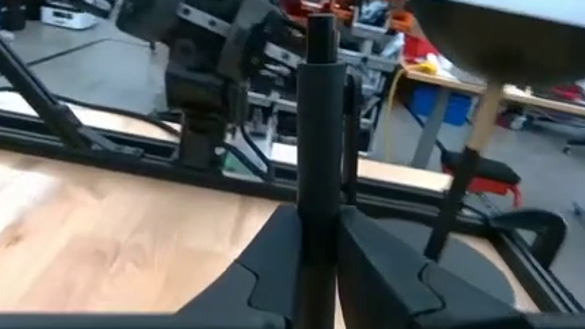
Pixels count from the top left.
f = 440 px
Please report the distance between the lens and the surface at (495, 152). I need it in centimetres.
373.0 centimetres from the camera.
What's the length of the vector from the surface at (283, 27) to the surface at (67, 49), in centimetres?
Estimated: 412.4 centimetres.
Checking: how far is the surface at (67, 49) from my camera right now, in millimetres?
3821 millimetres.
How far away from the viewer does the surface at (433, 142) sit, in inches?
Maybe 97.0 inches.
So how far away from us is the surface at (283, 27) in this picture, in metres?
0.347 metres from the camera.
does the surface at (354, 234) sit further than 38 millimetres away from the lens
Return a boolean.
true
